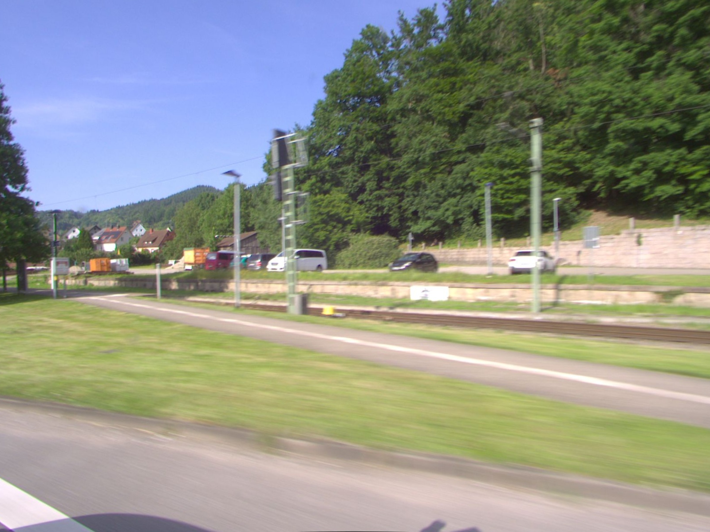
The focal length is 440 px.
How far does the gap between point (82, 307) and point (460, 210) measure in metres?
43.6

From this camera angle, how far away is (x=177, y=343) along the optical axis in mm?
8698

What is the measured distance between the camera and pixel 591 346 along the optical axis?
31.4ft

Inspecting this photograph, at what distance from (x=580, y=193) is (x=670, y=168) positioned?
52.3 feet

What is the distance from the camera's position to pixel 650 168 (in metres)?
35.0

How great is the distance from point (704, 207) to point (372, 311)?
31826mm

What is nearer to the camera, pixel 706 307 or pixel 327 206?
pixel 706 307

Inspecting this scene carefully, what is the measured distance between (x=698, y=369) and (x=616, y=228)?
36.6 meters

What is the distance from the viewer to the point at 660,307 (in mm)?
17294

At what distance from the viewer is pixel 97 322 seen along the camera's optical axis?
12.6m

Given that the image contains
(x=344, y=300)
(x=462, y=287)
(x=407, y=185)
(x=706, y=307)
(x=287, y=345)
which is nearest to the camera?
(x=287, y=345)

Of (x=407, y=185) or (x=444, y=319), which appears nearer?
(x=444, y=319)

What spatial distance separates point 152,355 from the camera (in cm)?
759

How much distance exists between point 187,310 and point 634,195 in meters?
43.2

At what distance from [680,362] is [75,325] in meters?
13.9

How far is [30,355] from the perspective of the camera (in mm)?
7919

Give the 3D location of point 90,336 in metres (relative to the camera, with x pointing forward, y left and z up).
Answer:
(10.11, 6.18, -1.59)

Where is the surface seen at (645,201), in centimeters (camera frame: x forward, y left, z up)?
(4259, -2818, 599)

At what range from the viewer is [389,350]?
780 centimetres

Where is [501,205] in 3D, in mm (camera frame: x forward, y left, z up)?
(43913, -14664, 5813)

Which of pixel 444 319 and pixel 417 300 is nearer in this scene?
pixel 444 319

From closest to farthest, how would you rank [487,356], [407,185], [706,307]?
[487,356] → [706,307] → [407,185]

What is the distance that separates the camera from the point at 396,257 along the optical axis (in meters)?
45.3
